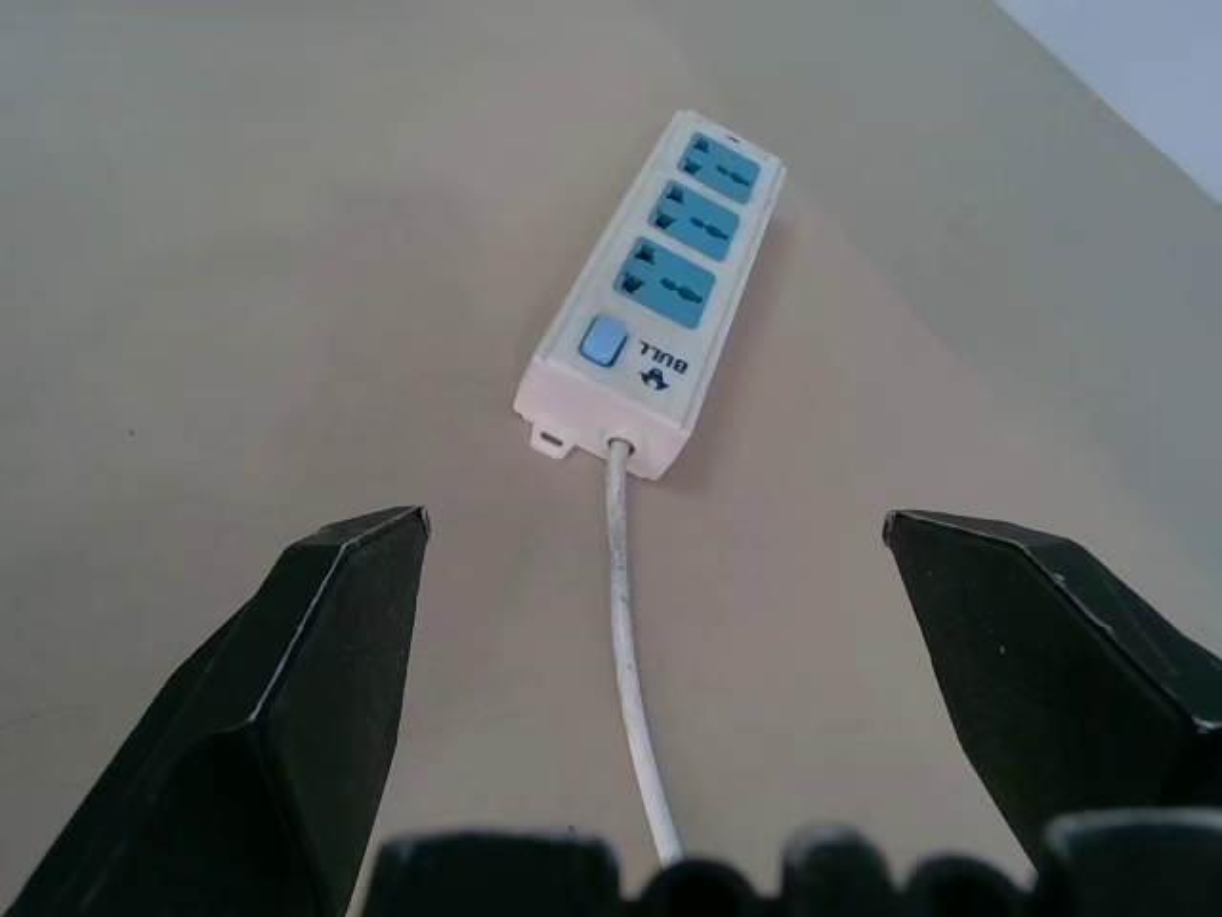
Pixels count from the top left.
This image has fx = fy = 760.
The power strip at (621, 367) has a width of 5.4 centimetres.
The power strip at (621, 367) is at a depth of 23.4 centimetres.
